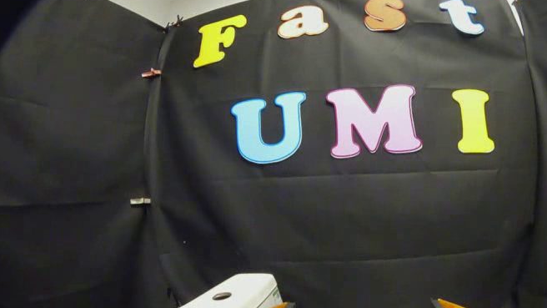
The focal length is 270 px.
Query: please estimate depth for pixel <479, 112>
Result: Relative to the camera, pixel <479, 112> sits at a depth of 874 millimetres.
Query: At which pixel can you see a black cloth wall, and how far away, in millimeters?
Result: <357, 231>, 933 millimetres
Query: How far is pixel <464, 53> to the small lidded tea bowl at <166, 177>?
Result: I'd need a view that shows the small lidded tea bowl, and this one doesn't.
